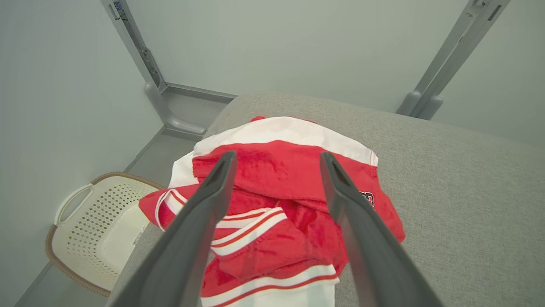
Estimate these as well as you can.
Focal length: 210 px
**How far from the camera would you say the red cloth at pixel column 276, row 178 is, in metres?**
Roughly 0.216 metres.

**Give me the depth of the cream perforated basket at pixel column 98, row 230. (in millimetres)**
Roughly 581 millimetres.

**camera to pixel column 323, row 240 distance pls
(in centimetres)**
Roughly 20.0 centimetres.

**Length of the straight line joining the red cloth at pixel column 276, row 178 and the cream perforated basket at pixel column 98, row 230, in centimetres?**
Roughly 65.6 centimetres.

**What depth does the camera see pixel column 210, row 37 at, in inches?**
Roughly 27.6 inches.

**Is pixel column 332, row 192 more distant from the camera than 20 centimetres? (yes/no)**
No.

